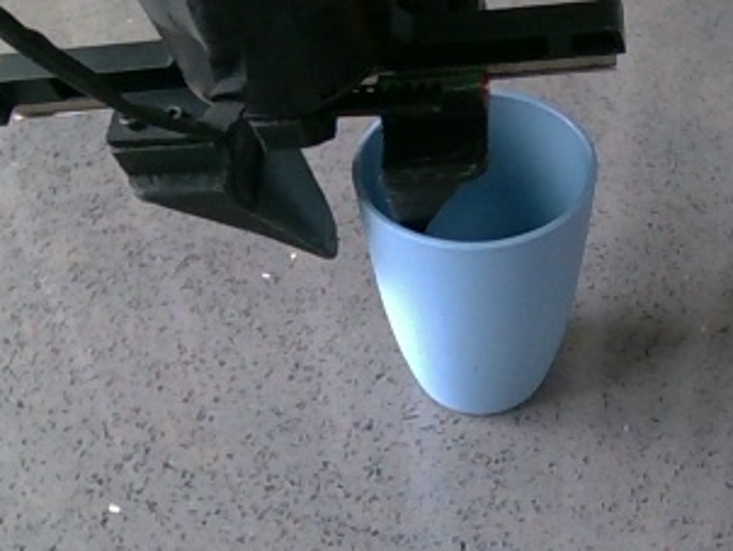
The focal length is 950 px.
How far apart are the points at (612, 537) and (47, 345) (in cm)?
25.1
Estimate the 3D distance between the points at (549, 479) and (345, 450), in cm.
7.9
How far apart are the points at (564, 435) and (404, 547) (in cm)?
7.7
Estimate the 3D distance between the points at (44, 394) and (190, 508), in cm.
8.8
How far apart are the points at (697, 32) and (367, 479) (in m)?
0.359
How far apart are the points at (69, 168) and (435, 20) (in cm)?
30.0
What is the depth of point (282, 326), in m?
0.408
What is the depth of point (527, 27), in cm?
24.9
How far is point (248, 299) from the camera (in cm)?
41.8
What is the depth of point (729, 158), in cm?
48.8
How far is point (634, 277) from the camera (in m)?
0.430
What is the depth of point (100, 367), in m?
0.392
